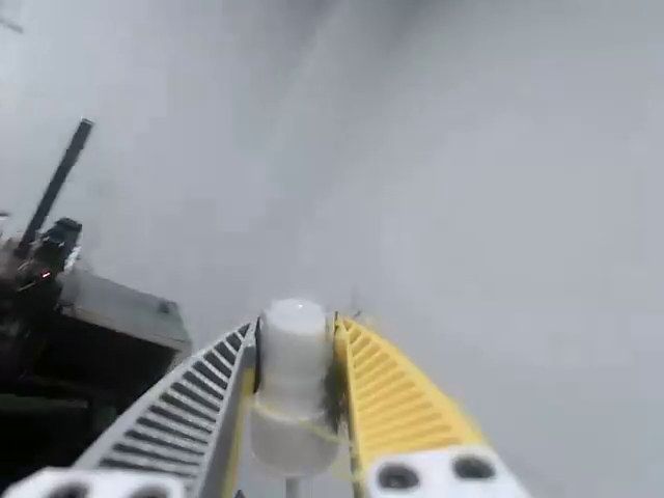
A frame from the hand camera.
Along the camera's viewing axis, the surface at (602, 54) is 3 ft out.
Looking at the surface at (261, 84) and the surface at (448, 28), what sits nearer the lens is the surface at (448, 28).
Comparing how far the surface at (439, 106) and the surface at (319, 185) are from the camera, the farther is the surface at (319, 185).
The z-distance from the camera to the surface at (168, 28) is 5 ft.
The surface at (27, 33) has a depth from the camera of 5 ft.
